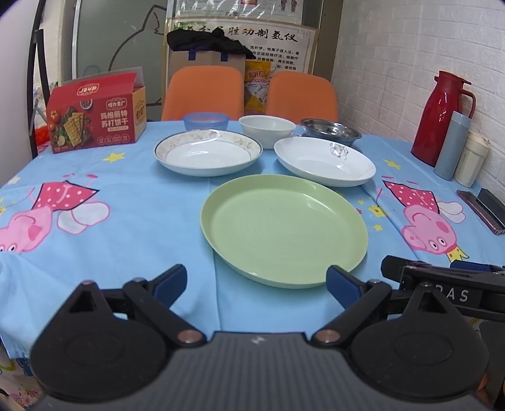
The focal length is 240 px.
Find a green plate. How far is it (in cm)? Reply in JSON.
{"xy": [279, 230], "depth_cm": 24.9}
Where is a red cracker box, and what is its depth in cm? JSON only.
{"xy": [95, 110], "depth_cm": 35.5}
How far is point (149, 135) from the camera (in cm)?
46.4
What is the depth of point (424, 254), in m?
0.23
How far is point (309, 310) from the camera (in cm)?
17.2
